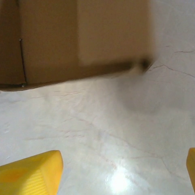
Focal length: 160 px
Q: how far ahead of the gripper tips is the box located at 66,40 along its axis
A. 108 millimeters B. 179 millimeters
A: A
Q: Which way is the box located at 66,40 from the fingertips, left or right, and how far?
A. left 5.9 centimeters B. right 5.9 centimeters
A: A
